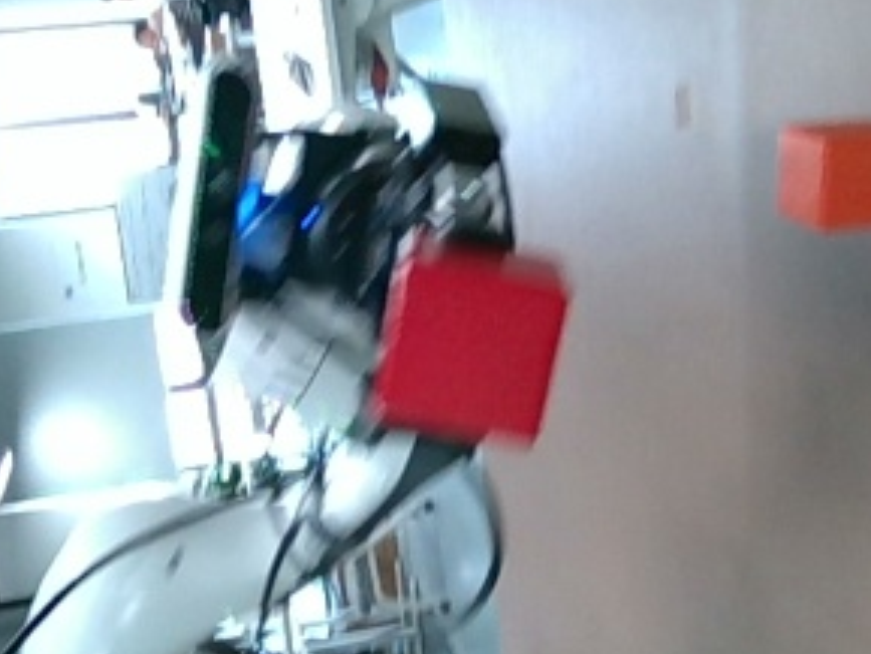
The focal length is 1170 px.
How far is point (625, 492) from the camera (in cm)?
107.5
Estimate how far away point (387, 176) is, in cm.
46.3
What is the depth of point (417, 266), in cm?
40.0
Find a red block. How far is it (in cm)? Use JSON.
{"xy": [845, 173], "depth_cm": 59.8}
